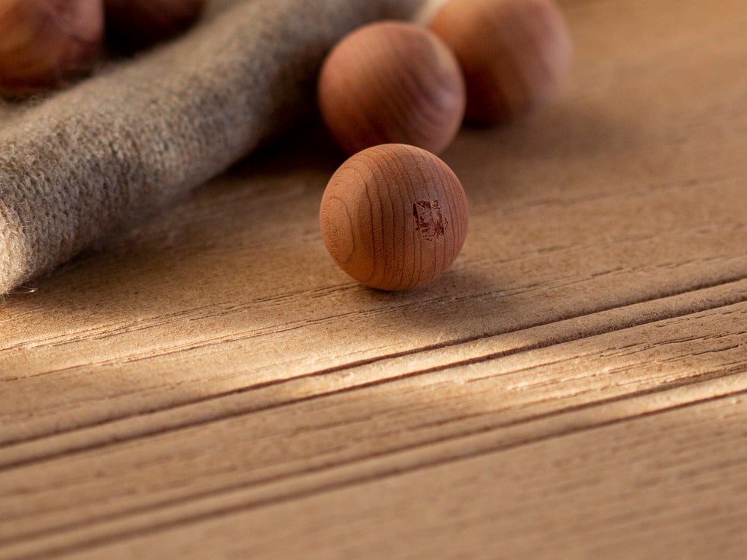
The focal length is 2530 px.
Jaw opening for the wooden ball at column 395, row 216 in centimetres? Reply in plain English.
The wooden ball at column 395, row 216 is approximately 2.2cm in width.

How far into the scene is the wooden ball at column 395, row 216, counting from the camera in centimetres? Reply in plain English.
Looking through the camera, the wooden ball at column 395, row 216 is about 37.4cm away.

